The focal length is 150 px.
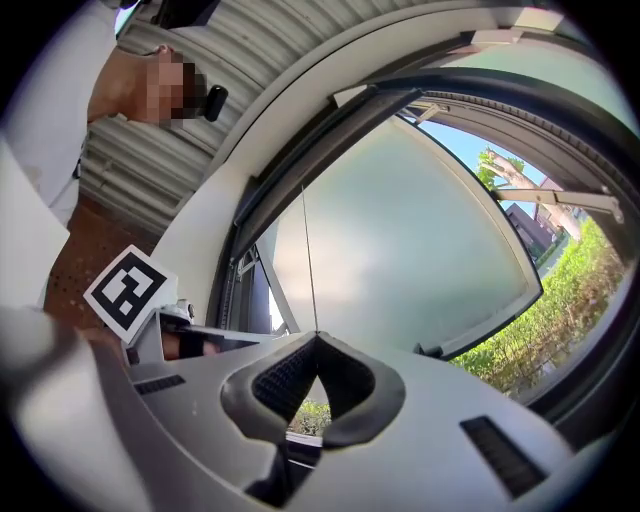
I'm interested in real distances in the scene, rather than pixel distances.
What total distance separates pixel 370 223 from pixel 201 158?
5.758 feet

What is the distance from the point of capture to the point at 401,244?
412 millimetres

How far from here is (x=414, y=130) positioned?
0.351 metres

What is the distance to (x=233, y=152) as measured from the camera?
97.0cm

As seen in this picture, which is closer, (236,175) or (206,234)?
(206,234)

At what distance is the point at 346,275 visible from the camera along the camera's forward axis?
49.5cm

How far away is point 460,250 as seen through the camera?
32.2cm

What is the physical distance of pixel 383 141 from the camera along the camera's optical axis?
44.4 centimetres

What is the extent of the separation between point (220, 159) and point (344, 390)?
1.624 meters

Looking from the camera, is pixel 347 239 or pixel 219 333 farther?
pixel 347 239

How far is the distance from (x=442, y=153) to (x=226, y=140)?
4.799 ft

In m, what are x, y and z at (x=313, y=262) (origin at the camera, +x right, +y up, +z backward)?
(-0.025, -0.020, -0.565)

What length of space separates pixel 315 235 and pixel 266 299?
33.9 cm

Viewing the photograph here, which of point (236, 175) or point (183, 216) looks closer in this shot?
point (183, 216)

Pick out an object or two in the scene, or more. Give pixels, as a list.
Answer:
- cord [309,260]

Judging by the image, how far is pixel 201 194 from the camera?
0.652 metres

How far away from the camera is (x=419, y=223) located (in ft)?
1.269

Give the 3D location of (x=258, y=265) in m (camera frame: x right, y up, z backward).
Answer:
(-0.277, -0.038, -0.650)
